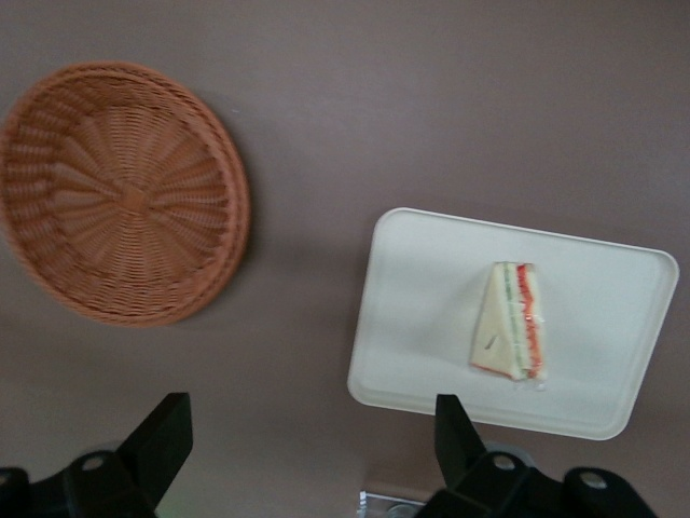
For a straight-on approach to the reddish-brown wicker basket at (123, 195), shift the end effector twenty-six centimetres left and eight centimetres up.
The lateral offset of the cream tray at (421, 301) from the gripper fingertips is eleven centimetres right.
The sideways correction needed to align the end effector with the sandwich is twenty centimetres right.
Projected onto the approach axis, the distance from the fingertips to the sandwich comes to thirty-one centimetres.
